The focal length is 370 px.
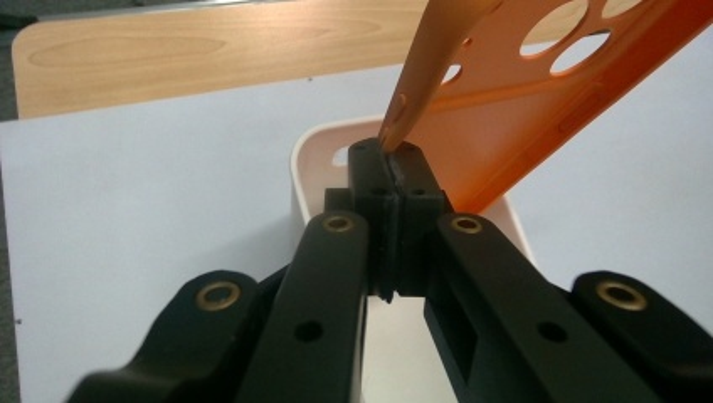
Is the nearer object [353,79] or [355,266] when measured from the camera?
[355,266]

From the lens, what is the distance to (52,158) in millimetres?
222

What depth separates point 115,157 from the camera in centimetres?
23.0

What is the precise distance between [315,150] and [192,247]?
0.109 meters

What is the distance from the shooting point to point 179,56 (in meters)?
0.288

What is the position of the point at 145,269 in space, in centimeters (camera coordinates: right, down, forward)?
(-12.3, 4.0, 21.2)

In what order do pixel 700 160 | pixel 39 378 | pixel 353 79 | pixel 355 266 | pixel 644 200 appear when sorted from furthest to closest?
pixel 700 160 → pixel 644 200 → pixel 353 79 → pixel 39 378 → pixel 355 266

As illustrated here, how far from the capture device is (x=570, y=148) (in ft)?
1.030

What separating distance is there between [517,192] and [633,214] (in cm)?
11.0

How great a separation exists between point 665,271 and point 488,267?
323mm

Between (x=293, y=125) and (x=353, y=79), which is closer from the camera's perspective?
(x=293, y=125)

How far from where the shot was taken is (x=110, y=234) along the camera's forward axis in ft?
0.703

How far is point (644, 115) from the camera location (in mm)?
349

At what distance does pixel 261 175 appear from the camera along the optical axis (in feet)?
0.811

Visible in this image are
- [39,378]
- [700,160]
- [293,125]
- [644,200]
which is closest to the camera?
[39,378]

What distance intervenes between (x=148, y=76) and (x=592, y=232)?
0.369 m

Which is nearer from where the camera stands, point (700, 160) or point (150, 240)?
point (150, 240)

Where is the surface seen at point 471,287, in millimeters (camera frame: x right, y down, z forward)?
(20, 15, 63)

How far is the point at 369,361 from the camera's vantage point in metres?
0.220

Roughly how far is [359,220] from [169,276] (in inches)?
6.92

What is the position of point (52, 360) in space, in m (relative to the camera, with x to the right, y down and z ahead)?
(-0.157, 0.083, 0.188)

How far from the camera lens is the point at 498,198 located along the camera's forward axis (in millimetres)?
173

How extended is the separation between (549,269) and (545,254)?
11mm
